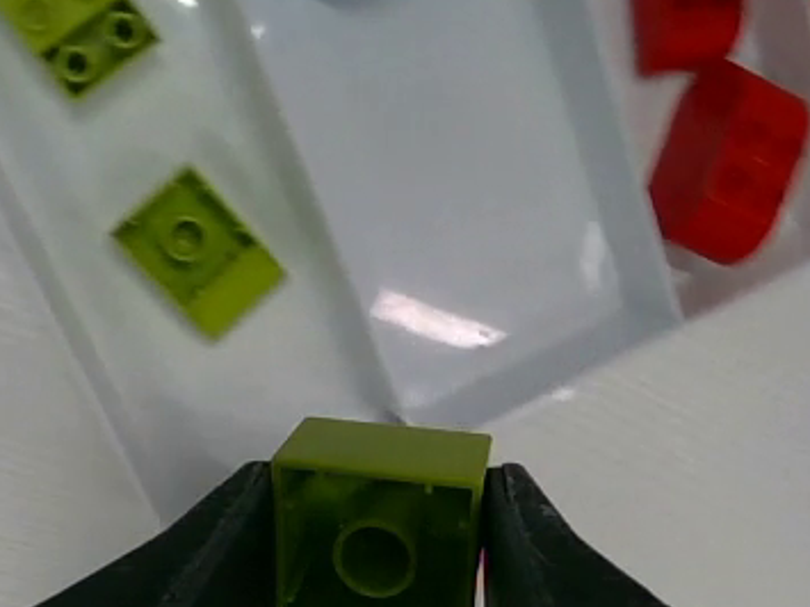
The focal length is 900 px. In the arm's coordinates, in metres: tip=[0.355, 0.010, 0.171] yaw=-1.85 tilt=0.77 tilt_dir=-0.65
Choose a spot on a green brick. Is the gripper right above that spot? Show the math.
Green brick: at (377, 498)
Spot straight below the gripper: (373, 483)
Error right in the image ~ -0.004 m
Error up in the image ~ 0.003 m
Image right, in the arm's axes = (cos(yaw), sin(yaw)) = (cos(-1.85), sin(-1.85)) = (-0.276, -0.961)
Image up, in the arm's axes = (-sin(yaw), cos(yaw)) = (0.961, -0.276)
Move = error right * image right + error up * image up = -0.004 * (-0.276, -0.961) + 0.003 * (0.961, -0.276) = (0.004, 0.003) m
Target = tip + move = (0.355, 0.010) + (0.004, 0.003) = (0.359, 0.013) m
Distance to move = sqrt(0.004**2 + 0.003**2) = 0.005 m
Lined up (within 0.02 m)? 0.005 < 0.02, so yes
